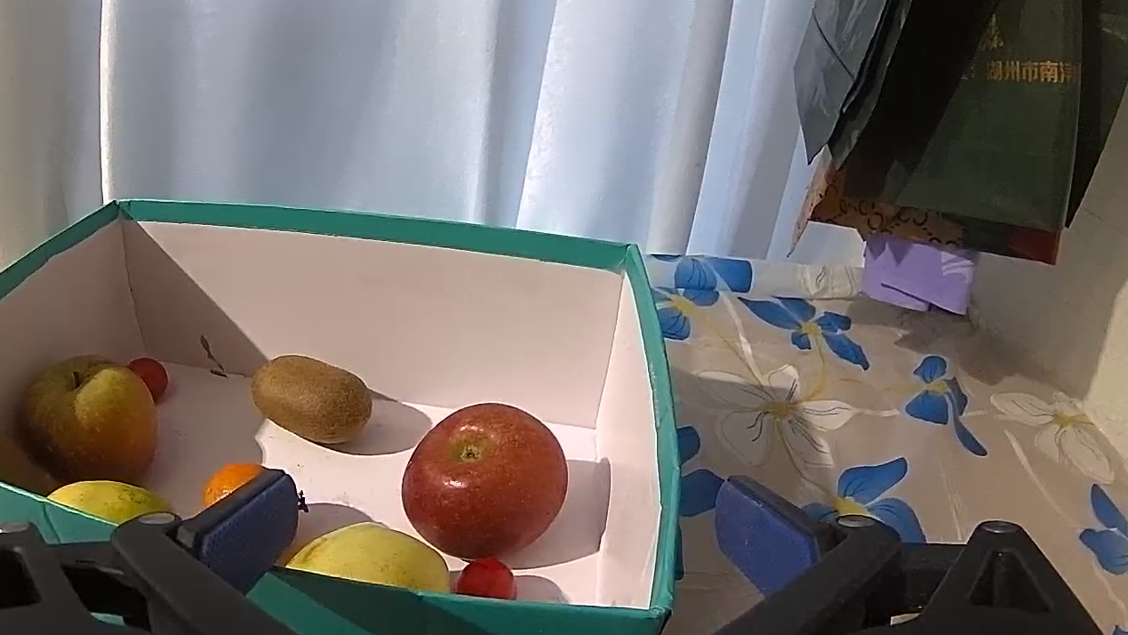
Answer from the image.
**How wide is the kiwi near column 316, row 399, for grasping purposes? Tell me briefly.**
About 3.7 centimetres.

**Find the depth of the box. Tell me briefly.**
About 32.8 centimetres.

